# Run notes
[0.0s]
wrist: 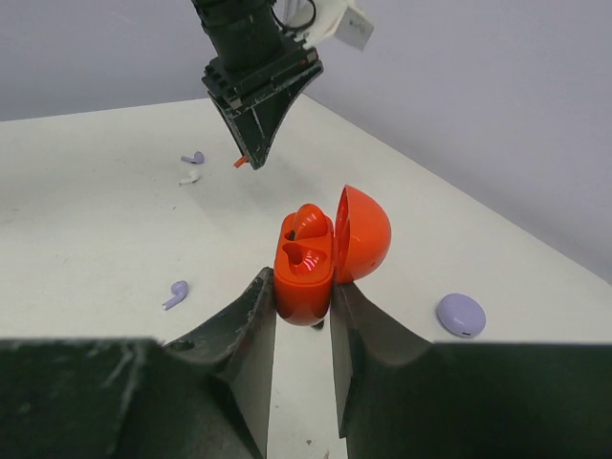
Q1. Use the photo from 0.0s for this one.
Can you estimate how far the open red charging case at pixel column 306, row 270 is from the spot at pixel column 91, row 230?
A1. Approx. 36.2 cm

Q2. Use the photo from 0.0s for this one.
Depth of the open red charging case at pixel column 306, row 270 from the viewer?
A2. Approx. 12.3 cm

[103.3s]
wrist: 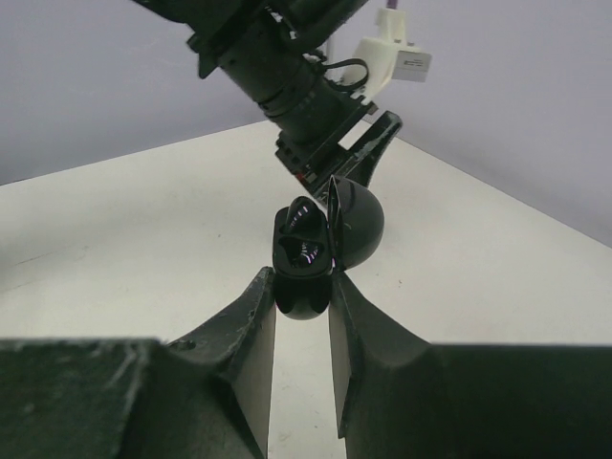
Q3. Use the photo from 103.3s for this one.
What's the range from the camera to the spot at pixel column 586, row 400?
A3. Approx. 3.1 cm

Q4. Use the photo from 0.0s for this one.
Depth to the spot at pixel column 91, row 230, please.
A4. Approx. 40.0 cm

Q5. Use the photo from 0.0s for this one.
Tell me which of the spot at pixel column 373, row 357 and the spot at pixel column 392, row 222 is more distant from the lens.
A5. The spot at pixel column 392, row 222

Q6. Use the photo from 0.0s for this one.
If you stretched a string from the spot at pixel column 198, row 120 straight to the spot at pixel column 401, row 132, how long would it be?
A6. Approx. 37.3 cm

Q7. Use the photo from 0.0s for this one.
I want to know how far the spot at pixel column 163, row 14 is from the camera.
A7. Approx. 66.6 cm

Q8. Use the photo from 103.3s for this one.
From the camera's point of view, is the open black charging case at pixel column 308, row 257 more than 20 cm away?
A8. No

